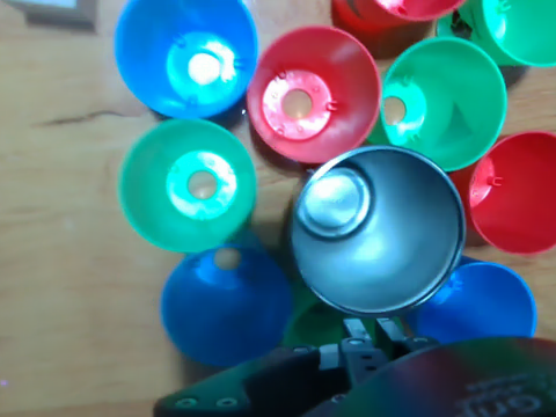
1. Please report the distance between the lens and pixel (x=213, y=260).
approx. 0.395 meters
2. Depth reading at pixel (x=474, y=33)?
approx. 0.322 meters
3. Estimate the distance between the camera and the shiny steel cup at (x=377, y=232).
approx. 0.381 meters
4. Work out how far the blue cup at (x=222, y=304) is from the camera's viewpoint.
approx. 0.380 meters
5. From this vantage point, how far off is pixel (x=133, y=123)?
approx. 0.379 meters
6. the depth at pixel (x=470, y=102)?
approx. 0.340 meters
7. Depth check: is pixel (x=554, y=131) in front of pixel (x=529, y=323) from the camera's point of view? (Y/N)
N
8. Depth to pixel (x=147, y=393), please.
approx. 0.409 meters
